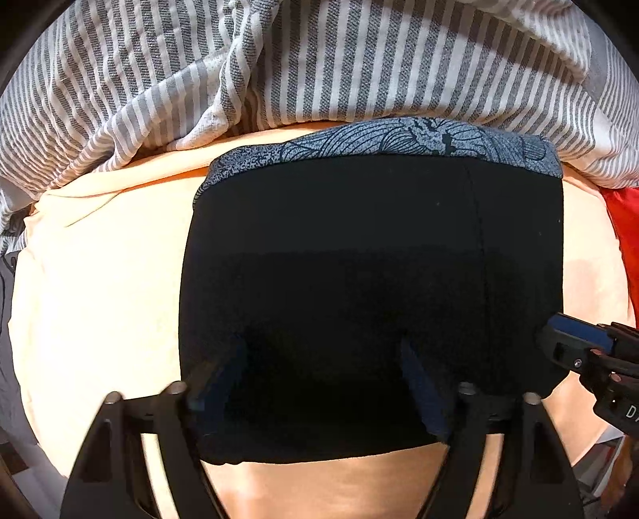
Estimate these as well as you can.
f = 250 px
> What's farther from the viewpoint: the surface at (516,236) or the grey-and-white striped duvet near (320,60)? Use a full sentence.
When the surface at (516,236) and the grey-and-white striped duvet near (320,60) are compared by camera distance, the farther is the grey-and-white striped duvet near (320,60).
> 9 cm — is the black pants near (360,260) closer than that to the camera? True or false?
false
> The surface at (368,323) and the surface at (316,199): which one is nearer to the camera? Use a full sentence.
Of the surface at (368,323) and the surface at (316,199), the lower depth value goes to the surface at (368,323).
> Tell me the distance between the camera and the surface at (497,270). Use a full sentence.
The surface at (497,270) lies at roughly 12.4 cm from the camera.
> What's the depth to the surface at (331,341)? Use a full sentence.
In this image, the depth of the surface at (331,341) is roughly 11.9 cm.
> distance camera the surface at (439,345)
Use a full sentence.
The camera sees the surface at (439,345) at a depth of 11.4 cm.
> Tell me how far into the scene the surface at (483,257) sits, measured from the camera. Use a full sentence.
The range from the camera to the surface at (483,257) is 12.6 cm.
